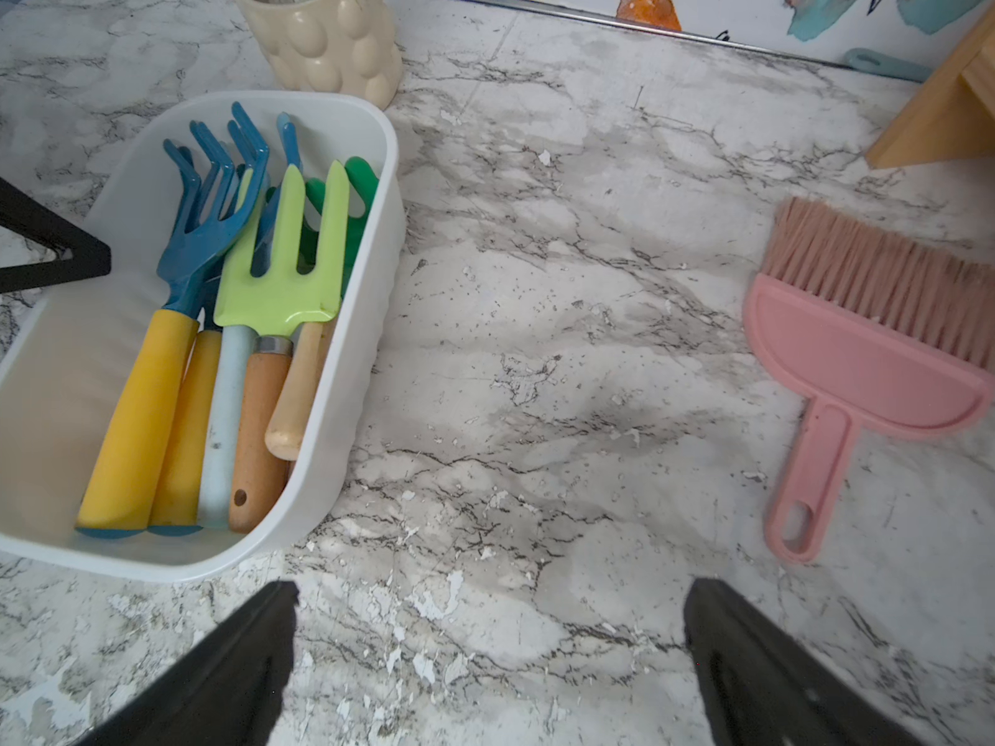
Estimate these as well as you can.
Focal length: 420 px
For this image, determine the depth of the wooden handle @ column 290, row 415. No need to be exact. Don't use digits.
one hundred eighty-one millimetres
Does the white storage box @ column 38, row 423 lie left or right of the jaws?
left
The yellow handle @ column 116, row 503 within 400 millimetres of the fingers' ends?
yep
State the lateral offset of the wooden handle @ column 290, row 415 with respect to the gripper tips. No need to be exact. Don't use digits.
eighty-four millimetres to the left
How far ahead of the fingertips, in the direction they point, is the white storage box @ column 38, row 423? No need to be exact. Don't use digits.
ninety-five millimetres
